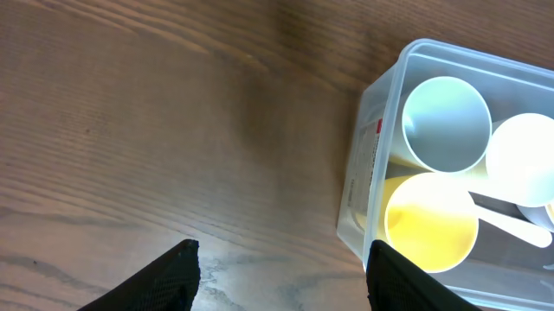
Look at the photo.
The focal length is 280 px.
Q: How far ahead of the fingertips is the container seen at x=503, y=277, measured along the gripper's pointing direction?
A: About 15 centimeters
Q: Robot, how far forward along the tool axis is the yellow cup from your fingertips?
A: About 13 centimeters
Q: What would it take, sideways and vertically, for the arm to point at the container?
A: Right: 25 centimeters; down: 19 centimeters
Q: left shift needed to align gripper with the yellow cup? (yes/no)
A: No
